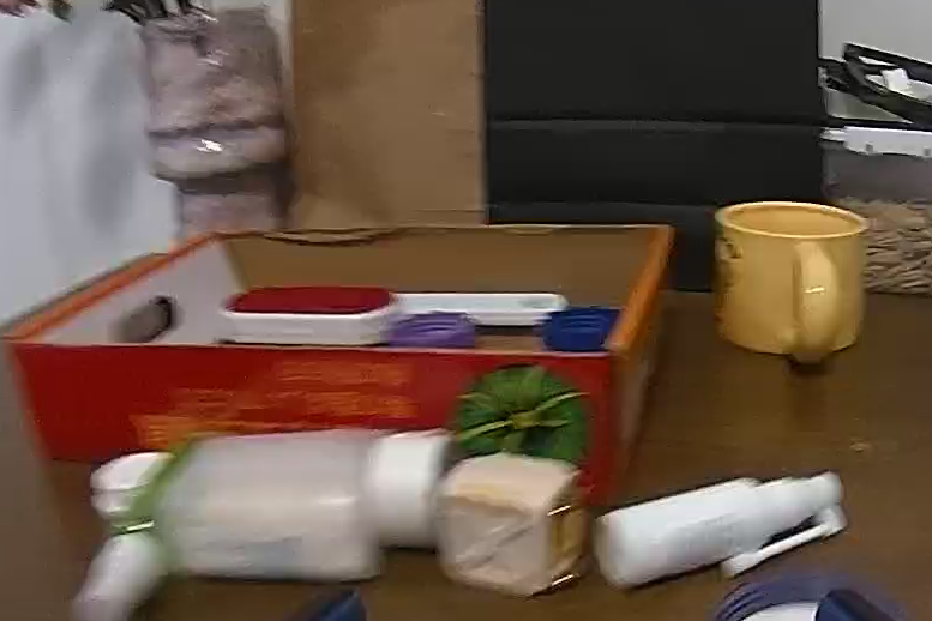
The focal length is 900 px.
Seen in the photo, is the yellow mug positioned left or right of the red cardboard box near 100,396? right
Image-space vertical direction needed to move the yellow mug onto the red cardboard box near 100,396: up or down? down
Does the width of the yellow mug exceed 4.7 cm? Yes.
